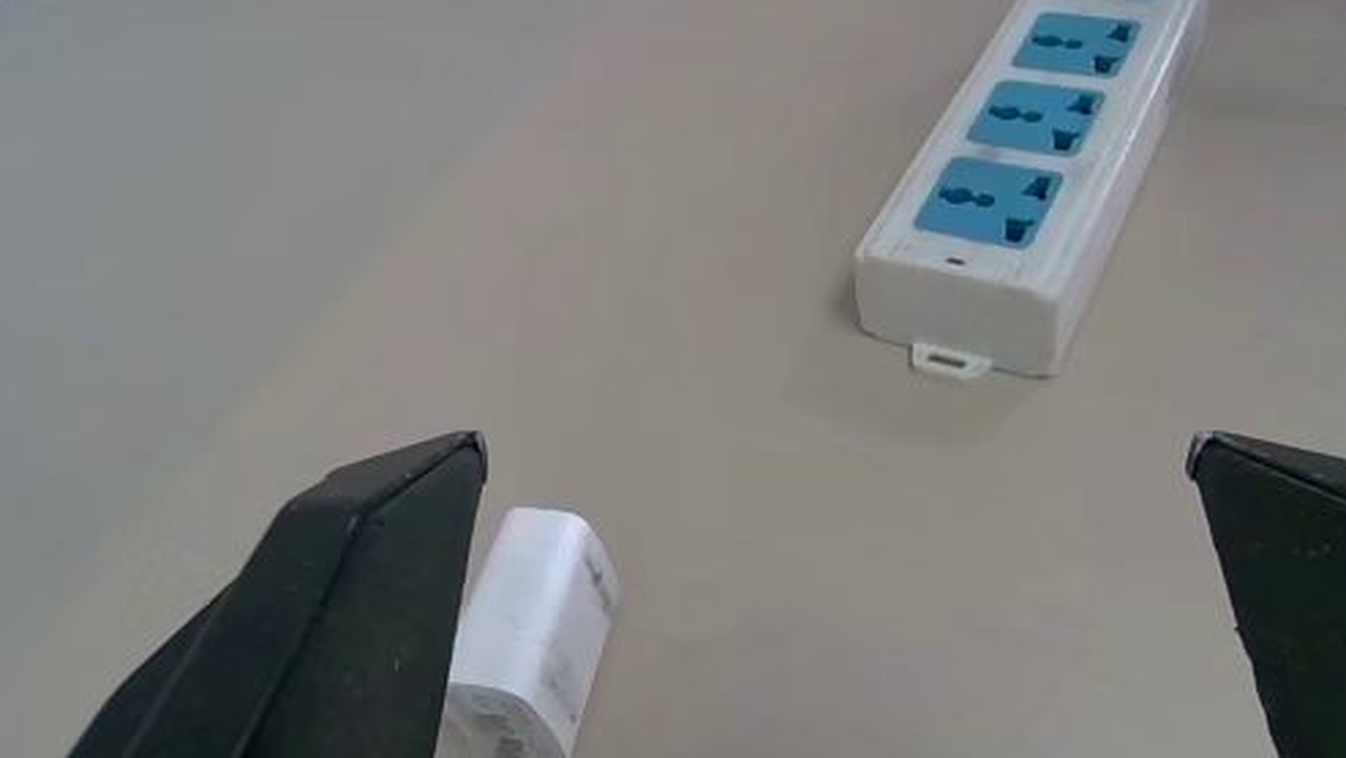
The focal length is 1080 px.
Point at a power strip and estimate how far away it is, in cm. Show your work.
Pixel: (1034, 159)
Edges: (946, 107), (1135, 192)
Size in the image = √((1135 - 946)² + (192 - 107)²) = 207 px
Physical size ≈ 6.3 cm
Distance = focal length · physical size / size in the image = 1080 · 6.3 / 207 = 32.9 cm
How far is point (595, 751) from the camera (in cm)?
25.0
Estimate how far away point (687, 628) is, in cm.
26.8
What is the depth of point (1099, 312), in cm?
31.1
